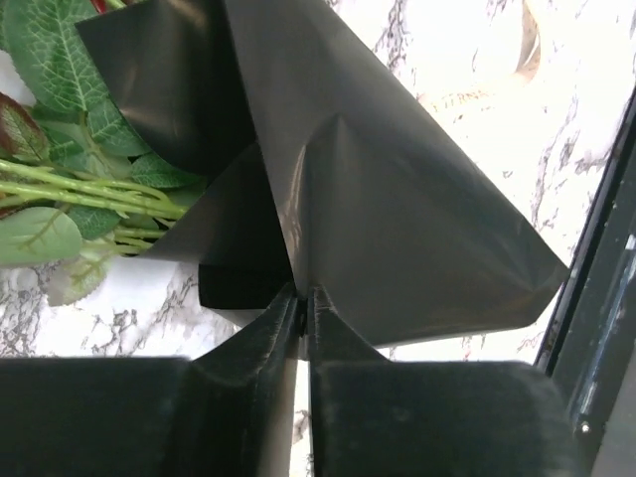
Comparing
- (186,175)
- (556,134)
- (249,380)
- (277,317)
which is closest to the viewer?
(249,380)

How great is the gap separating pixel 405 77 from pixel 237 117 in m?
0.144

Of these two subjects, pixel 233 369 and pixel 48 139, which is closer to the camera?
pixel 233 369

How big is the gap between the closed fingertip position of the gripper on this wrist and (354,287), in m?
0.036

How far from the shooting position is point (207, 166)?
18.6 centimetres

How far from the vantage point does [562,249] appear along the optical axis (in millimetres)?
367

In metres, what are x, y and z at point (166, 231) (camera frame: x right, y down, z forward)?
(-0.074, -0.006, 0.187)

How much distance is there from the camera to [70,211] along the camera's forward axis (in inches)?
6.52

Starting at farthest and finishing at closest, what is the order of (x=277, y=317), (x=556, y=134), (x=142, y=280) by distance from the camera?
(x=556, y=134) > (x=142, y=280) > (x=277, y=317)

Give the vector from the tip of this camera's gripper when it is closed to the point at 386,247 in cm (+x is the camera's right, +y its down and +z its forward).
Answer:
(3.7, -1.7, 3.3)

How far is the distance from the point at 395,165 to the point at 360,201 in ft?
0.077

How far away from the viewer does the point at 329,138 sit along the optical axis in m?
0.153

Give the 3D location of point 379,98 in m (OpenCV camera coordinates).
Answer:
(0.025, -0.062, 0.167)

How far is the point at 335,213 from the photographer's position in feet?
0.528

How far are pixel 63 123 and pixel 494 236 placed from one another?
0.209 metres

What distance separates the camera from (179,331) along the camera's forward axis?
0.729ft

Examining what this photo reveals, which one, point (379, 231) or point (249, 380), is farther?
point (379, 231)

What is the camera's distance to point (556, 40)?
32.9 cm

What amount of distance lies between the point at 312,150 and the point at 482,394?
0.413 ft

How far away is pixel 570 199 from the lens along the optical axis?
0.363m

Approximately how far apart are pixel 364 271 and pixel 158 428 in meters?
0.148

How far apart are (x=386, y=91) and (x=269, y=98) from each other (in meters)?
0.059

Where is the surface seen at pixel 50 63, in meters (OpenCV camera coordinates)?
(-0.103, -0.069, 0.146)

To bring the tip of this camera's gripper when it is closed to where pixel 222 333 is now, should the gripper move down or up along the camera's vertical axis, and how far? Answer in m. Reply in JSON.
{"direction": "down", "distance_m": 0.035}

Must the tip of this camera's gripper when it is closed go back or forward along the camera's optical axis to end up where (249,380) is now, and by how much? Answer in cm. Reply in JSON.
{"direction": "back", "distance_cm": 8.6}

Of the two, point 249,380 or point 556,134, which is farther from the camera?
point 556,134

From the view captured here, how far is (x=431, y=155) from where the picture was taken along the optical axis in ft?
0.605
